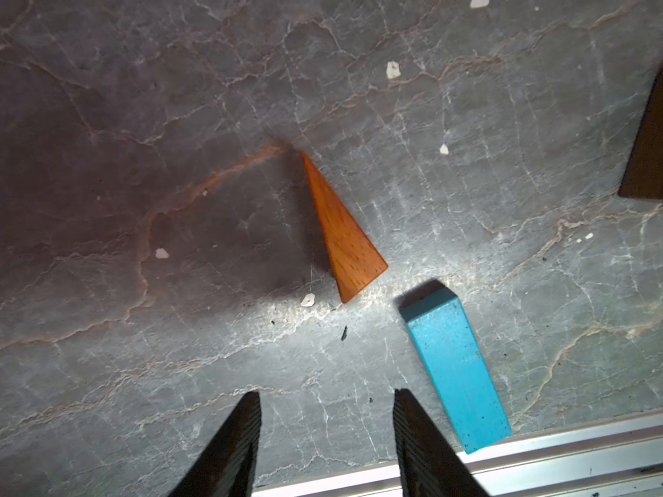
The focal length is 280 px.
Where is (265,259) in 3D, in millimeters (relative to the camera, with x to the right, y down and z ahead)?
(-35, 5, 148)

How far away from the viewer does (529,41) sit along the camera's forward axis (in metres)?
0.134

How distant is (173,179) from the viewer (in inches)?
5.38

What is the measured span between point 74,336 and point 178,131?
12.0 centimetres

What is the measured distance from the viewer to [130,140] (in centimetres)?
13.2

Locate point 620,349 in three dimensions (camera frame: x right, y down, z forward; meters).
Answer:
(0.177, 0.058, 0.174)

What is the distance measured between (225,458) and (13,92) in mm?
175

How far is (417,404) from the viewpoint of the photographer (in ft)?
0.280

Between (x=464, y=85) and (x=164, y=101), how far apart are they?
5.64 inches

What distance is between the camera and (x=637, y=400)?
0.183m

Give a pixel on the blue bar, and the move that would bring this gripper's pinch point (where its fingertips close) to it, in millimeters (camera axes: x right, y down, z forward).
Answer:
[454, 365], offset (67, 9, 56)

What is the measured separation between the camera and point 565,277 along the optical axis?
161 millimetres

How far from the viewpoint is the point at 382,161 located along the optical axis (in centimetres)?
14.1

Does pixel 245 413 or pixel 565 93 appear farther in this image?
pixel 565 93

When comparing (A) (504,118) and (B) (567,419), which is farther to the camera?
(B) (567,419)

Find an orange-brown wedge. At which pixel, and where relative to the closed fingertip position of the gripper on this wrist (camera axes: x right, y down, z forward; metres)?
(341, 232), offset (0.006, -0.056, 0.022)

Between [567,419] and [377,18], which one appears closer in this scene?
[377,18]

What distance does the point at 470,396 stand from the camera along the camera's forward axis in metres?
0.156

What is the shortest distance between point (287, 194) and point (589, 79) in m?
0.159
